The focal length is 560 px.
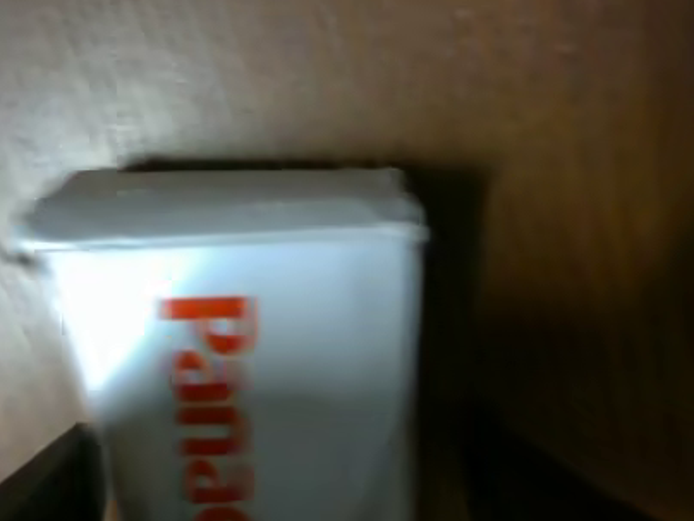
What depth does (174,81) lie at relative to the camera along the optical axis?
7.9 cm

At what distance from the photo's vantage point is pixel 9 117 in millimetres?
82

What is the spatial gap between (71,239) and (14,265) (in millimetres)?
37

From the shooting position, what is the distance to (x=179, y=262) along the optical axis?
0.212 ft

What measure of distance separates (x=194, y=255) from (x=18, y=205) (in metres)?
0.04

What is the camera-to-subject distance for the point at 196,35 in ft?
0.25

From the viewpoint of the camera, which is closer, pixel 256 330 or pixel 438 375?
pixel 256 330

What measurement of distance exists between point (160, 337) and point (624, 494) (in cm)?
8.1

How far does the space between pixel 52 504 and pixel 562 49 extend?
0.09 m

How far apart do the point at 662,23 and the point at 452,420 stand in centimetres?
6.4

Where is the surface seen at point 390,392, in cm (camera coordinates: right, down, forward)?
(0.5, 1.7, 7.3)

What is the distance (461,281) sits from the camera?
8.8 centimetres

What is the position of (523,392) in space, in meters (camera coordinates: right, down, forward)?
(0.028, 0.021, 0.093)

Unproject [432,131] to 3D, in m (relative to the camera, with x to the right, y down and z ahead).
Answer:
(0.012, -0.018, 0.080)

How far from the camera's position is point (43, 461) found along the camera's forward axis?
0.07 m

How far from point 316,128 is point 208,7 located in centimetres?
2.3

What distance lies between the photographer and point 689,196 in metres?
0.08

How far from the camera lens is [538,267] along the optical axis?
0.284 ft

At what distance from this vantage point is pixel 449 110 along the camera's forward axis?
79 millimetres
